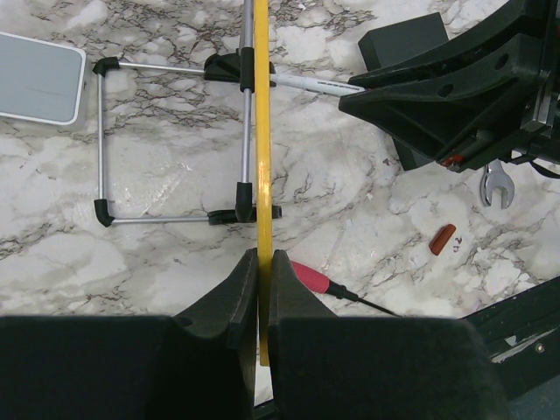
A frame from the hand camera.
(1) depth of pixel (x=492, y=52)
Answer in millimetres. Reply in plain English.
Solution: Roughly 173 mm from the viewpoint.
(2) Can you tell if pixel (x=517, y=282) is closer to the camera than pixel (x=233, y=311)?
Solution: no
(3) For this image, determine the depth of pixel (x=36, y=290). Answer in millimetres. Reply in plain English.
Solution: I'd say 303 mm.
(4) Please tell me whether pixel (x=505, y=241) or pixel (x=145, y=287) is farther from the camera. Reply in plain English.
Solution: Pixel (x=505, y=241) is the more distant one.
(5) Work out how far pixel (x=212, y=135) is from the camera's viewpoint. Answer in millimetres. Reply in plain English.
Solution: I'd estimate 346 mm.
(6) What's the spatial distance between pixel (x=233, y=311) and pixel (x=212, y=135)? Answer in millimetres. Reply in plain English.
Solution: Around 289 mm.
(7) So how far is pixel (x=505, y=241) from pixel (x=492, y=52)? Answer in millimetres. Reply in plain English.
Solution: The distance is about 341 mm.
